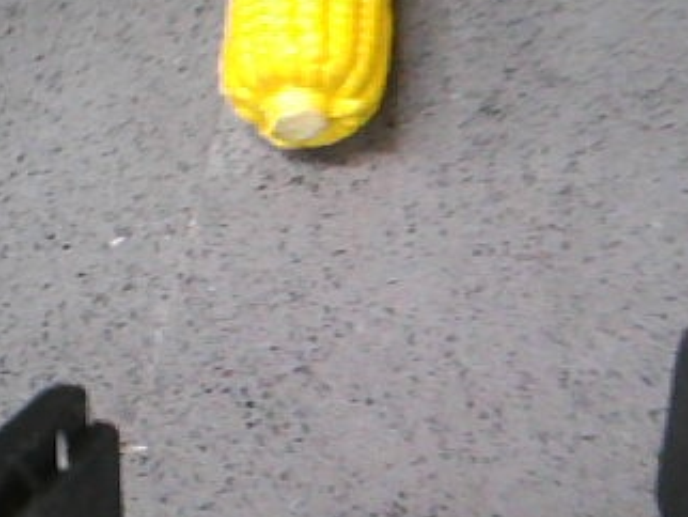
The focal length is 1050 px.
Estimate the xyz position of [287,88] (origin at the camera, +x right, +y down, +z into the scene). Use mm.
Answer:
(-16, -47, 287)

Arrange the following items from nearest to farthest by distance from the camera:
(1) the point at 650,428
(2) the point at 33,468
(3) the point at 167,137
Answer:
(2) the point at 33,468 → (1) the point at 650,428 → (3) the point at 167,137

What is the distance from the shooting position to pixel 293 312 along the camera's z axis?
0.298m

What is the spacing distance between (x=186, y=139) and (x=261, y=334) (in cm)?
7.0

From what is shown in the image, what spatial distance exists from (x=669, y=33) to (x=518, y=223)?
0.282 feet

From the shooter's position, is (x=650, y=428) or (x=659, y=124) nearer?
(x=650, y=428)

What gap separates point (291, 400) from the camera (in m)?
0.287

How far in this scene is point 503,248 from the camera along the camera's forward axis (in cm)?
30.2

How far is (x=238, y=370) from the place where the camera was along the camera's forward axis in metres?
0.292

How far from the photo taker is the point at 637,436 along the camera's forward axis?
0.907ft

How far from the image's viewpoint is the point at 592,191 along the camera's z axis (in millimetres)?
308

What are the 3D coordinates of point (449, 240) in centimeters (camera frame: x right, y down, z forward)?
(3.1, -0.5, 30.4)

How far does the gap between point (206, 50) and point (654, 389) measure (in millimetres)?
174

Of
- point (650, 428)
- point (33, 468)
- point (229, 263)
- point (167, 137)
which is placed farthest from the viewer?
point (167, 137)

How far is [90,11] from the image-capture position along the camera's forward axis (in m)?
0.350

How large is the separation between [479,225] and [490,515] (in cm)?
8.2

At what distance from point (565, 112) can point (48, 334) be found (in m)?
0.166

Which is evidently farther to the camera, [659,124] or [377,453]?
[659,124]

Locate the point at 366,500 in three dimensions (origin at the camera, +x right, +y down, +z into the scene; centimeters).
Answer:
(0.6, 6.1, 27.4)

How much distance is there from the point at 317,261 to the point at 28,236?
0.284ft

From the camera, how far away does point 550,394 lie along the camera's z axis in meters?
0.283

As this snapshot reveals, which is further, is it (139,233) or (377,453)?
(139,233)

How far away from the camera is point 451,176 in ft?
1.028
